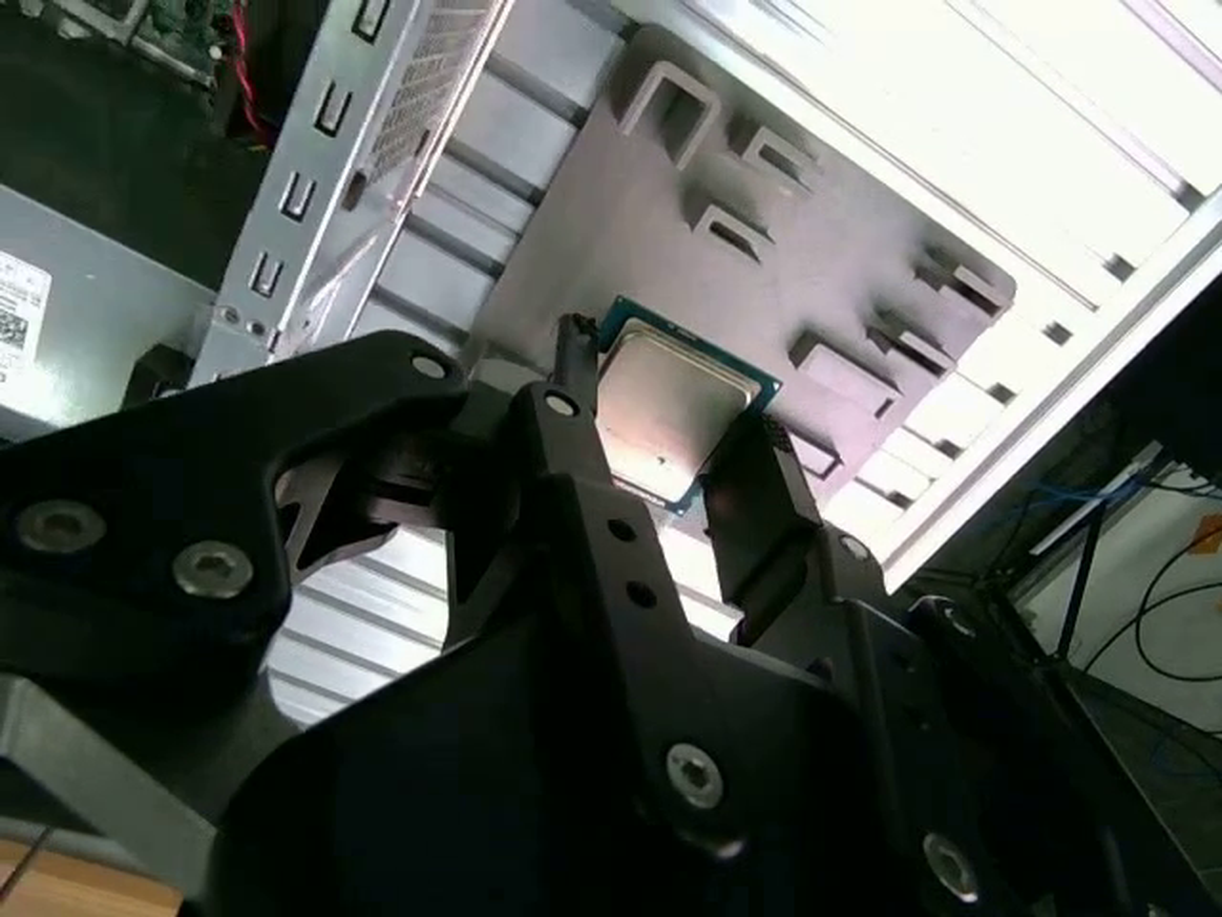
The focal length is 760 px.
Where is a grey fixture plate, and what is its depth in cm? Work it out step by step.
Position in the image: (825, 253)
Endpoints: (552, 186), (924, 392)
Size in pixels = √((924 - 552)² + (392 - 186)²) = 425 px
True size ≈ 21.4 cm
Depth = focal length × true size / size in pixels = 760 × 21.4 / 425 = 38.3 cm
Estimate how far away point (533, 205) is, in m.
0.35
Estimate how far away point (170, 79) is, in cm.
30.4
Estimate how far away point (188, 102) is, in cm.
30.6
